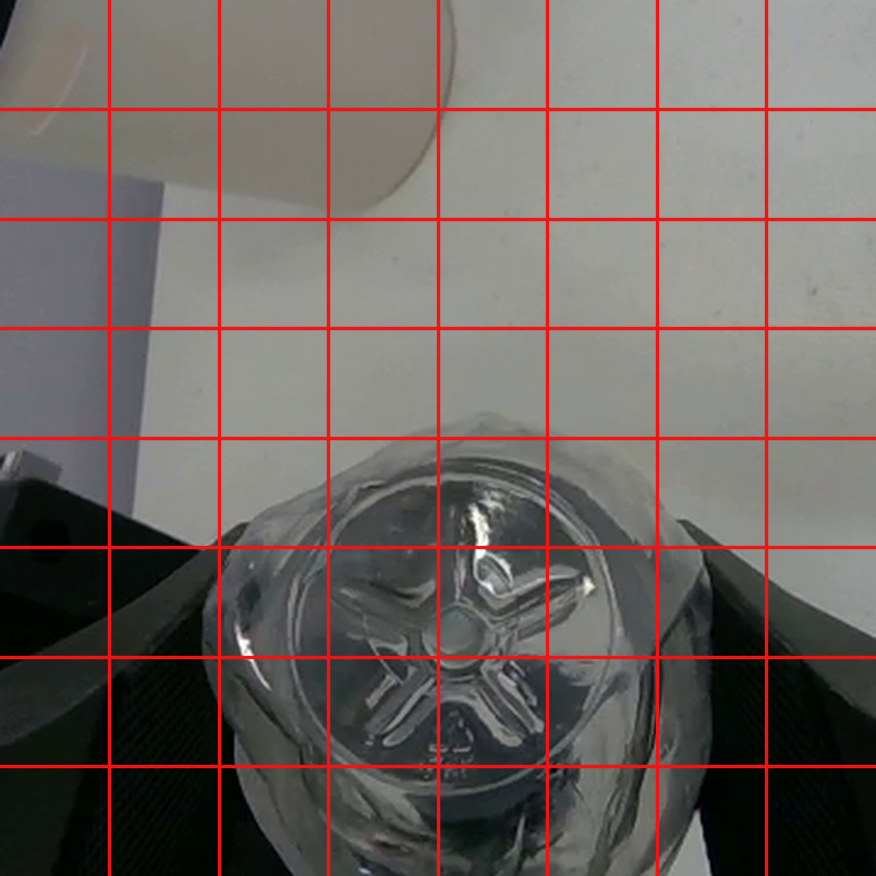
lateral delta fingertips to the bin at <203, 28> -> 11.6 cm to the left
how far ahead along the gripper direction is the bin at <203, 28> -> about 30.2 cm
